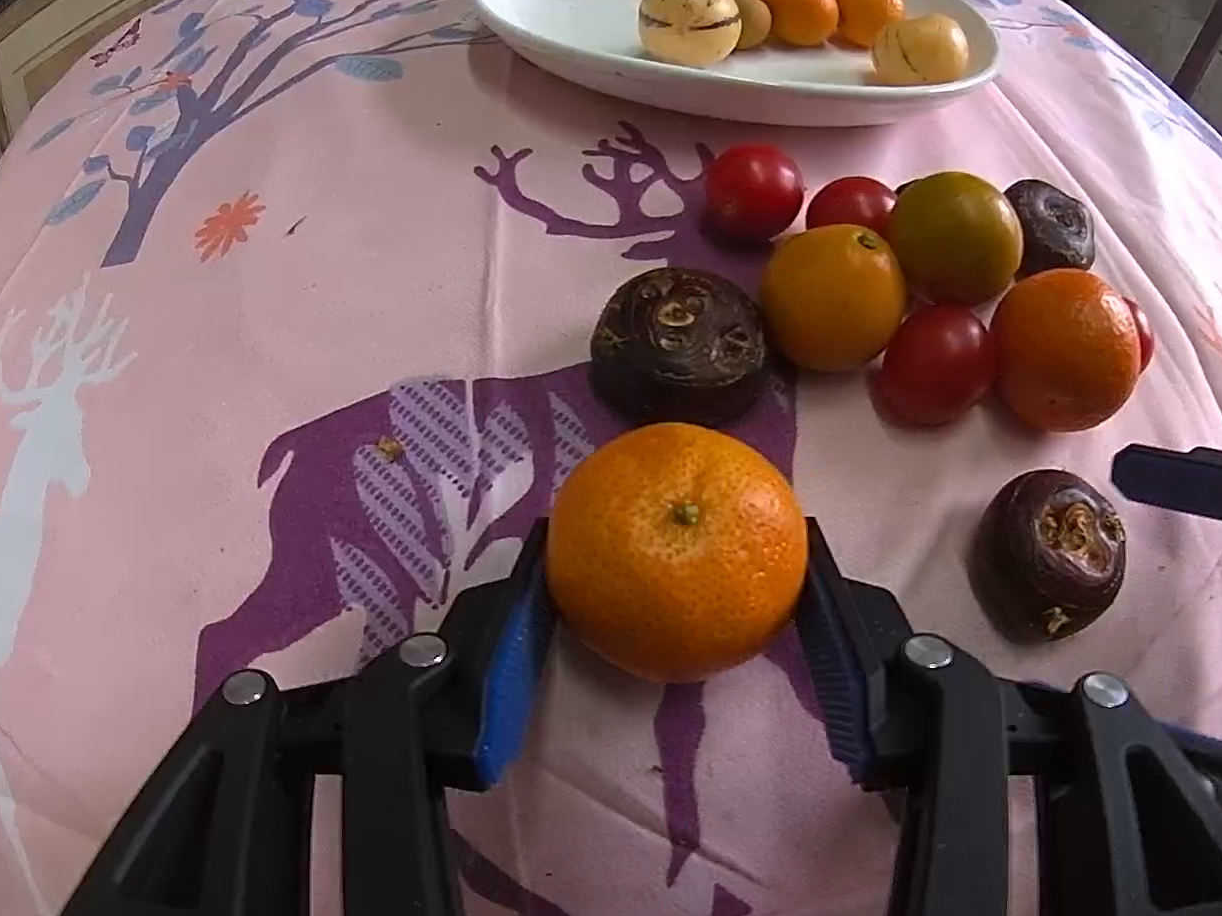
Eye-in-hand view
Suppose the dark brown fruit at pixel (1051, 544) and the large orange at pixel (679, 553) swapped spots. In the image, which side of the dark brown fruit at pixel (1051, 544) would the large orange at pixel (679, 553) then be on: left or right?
Right.
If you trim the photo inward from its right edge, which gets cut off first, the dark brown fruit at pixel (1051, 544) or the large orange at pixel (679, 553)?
The dark brown fruit.
